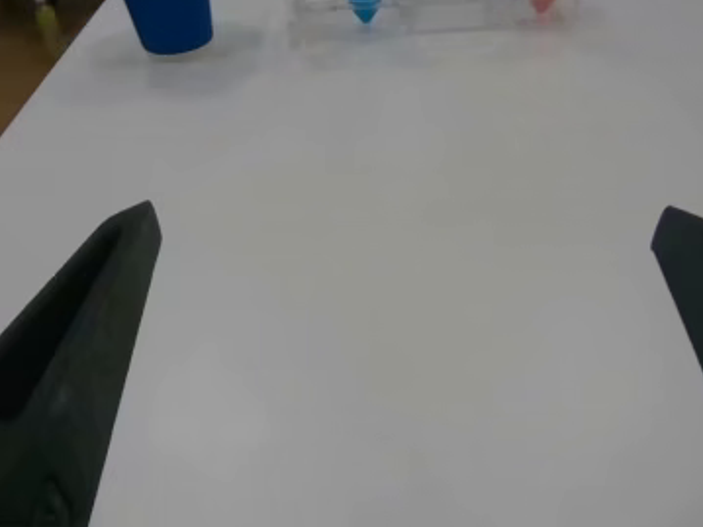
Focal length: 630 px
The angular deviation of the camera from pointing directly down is 46°.
